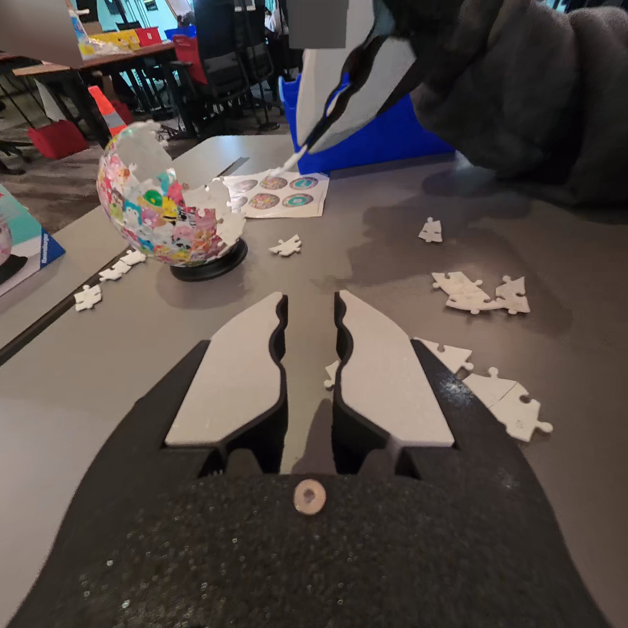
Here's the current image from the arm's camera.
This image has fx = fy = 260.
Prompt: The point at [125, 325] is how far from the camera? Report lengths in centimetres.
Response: About 25.4 cm from the camera.

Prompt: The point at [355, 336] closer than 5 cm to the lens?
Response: no

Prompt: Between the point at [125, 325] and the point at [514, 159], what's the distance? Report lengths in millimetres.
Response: About 451 mm.

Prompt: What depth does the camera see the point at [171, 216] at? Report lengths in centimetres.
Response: Around 21.3 cm.

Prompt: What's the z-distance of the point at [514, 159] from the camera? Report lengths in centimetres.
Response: 29.7 cm.

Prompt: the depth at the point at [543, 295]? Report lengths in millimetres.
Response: That's 223 mm.

